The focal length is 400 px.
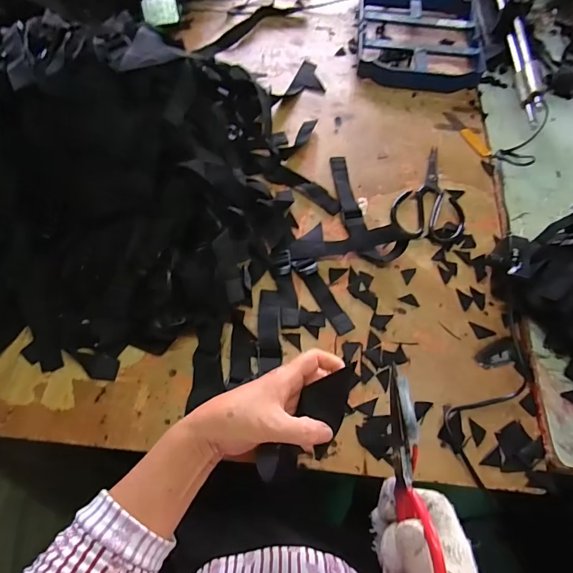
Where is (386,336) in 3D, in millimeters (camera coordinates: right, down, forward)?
(129, 65, 516)

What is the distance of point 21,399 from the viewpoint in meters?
0.453

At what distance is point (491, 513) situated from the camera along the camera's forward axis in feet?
3.274

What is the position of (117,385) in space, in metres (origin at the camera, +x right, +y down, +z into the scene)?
(-0.202, 0.120, 0.467)

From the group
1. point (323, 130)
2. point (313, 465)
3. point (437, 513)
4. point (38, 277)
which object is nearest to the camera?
point (437, 513)

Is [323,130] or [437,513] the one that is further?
[323,130]

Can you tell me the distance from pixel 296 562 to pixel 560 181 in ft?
2.155

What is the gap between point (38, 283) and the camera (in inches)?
19.34

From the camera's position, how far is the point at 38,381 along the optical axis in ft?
1.520

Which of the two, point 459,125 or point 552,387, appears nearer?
point 552,387

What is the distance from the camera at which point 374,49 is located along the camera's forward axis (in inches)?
29.92

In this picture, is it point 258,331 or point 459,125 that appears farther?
point 459,125

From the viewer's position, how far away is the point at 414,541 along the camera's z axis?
29.9 centimetres

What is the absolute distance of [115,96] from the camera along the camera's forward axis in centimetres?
45.3

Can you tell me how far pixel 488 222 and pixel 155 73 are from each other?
1.629 ft

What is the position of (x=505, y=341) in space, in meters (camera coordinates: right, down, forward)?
(0.282, 0.072, 0.519)

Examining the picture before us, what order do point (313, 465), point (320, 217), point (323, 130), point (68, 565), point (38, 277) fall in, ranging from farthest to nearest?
point (323, 130), point (320, 217), point (38, 277), point (313, 465), point (68, 565)

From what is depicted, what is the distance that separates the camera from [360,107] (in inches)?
27.93

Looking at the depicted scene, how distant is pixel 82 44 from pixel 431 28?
2.139 feet

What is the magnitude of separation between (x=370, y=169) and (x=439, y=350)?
303mm

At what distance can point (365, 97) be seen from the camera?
2.370 feet

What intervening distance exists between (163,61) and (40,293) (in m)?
0.316

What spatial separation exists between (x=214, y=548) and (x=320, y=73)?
75.3 centimetres
